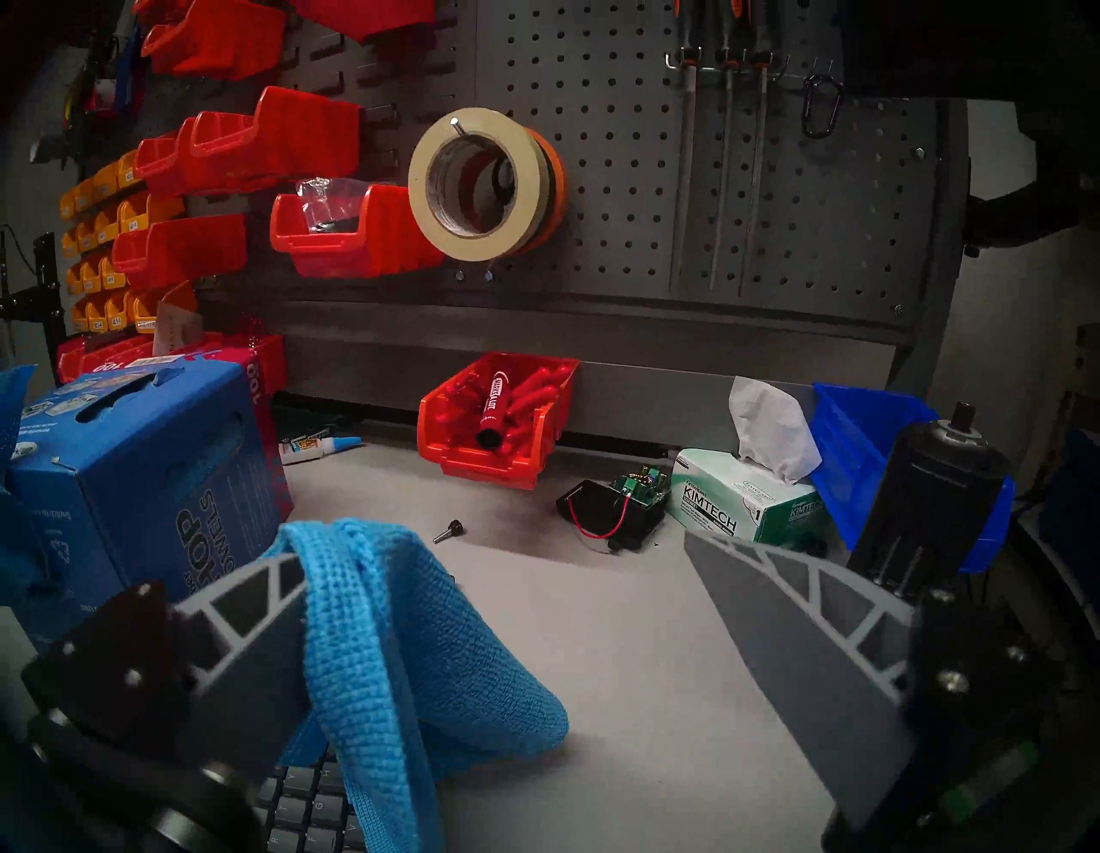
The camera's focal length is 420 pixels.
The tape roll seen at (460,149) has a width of 12 cm.
